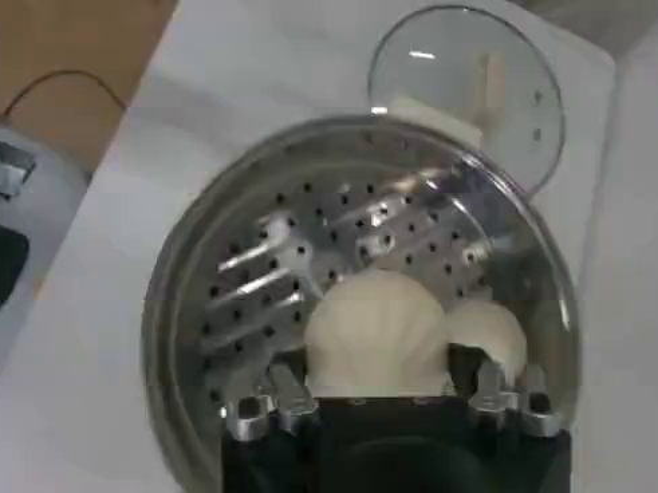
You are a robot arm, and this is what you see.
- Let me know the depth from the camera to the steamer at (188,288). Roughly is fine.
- About 32cm.
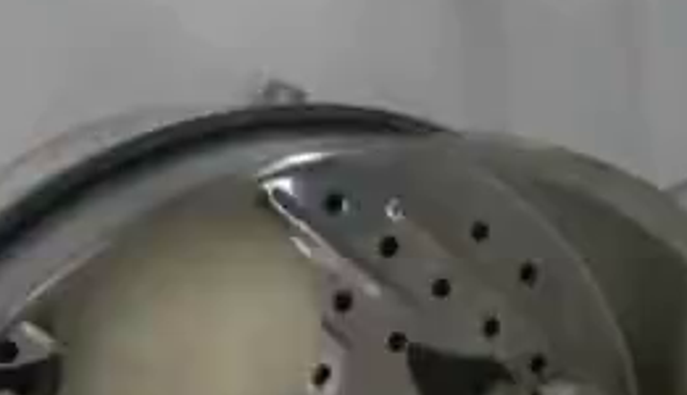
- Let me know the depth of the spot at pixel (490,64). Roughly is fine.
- About 46cm.
